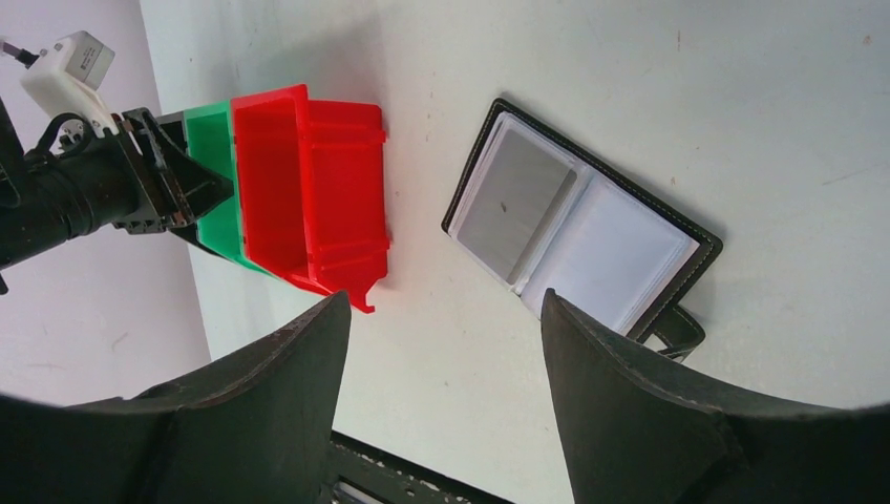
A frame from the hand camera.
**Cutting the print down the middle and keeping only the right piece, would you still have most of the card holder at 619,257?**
yes

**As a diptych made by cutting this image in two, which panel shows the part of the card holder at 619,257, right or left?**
right

